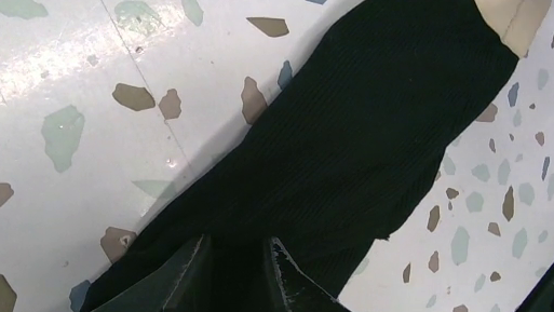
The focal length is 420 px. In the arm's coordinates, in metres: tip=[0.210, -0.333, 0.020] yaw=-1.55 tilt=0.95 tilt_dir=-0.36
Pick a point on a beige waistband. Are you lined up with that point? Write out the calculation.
Beige waistband: at (513, 1)
Going straight down, the gripper lands at: (234, 247)
Gap right in the picture ~ 0.130 m
Gap up in the picture ~ 0.108 m
Picture right, in the arm's axes = (cos(yaw), sin(yaw)) = (cos(-1.55), sin(-1.55)) = (0.021, -1.000)
Picture up, in the arm's axes = (-sin(yaw), cos(yaw)) = (1.000, 0.021)
Move = gap right * picture right + gap up * picture up = 0.130 * (0.021, -1.000) + 0.108 * (1.000, 0.021) = (0.111, -0.128) m
New position = tip + move = (0.210, -0.333) + (0.111, -0.128) = (0.321, -0.461) m
Length of the move = sqrt(0.111**2 + (-0.128)**2) = 0.169 m
Lined up (within 0.02 m)? 0.169 >= 0.02, so no
